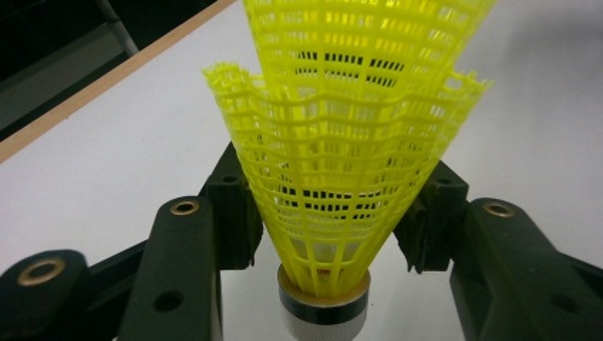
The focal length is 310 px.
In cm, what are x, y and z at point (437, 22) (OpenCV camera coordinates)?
(2.5, -2.8, 5.7)

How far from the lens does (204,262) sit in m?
0.060

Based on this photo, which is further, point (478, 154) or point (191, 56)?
point (191, 56)

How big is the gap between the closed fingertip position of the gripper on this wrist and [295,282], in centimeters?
4.2

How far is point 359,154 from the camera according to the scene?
62 mm

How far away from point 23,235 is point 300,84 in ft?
0.867

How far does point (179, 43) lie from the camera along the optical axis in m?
0.423

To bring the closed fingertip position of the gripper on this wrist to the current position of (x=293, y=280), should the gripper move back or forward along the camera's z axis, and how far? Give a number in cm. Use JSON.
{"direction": "back", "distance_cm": 1.9}

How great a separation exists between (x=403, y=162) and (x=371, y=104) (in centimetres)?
1.7

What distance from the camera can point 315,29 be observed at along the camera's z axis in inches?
2.31

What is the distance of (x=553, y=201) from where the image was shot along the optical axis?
164 mm

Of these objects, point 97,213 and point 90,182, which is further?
point 90,182

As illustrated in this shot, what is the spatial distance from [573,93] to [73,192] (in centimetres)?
38.3

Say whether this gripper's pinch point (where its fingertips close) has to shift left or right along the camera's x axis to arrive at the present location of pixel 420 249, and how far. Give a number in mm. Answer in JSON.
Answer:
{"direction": "right", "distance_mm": 29}

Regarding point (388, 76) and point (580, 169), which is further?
point (580, 169)

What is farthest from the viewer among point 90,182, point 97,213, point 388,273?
point 90,182

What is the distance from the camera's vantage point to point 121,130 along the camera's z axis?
0.296m

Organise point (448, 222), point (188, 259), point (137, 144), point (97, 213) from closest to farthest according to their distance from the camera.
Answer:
point (188, 259)
point (448, 222)
point (97, 213)
point (137, 144)

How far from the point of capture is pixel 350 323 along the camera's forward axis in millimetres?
88

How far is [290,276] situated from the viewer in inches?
3.45

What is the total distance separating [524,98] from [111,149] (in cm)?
33.8

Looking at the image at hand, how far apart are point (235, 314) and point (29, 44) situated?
179.0cm

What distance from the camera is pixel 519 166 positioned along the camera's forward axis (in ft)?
0.599

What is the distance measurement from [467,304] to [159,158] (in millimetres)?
241

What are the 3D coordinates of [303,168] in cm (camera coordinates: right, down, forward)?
(0.0, -0.1, 6.5)

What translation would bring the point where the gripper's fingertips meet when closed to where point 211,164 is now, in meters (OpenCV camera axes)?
(-0.074, 0.000, 0.128)

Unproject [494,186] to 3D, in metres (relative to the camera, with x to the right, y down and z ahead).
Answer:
(0.111, 0.009, 0.177)
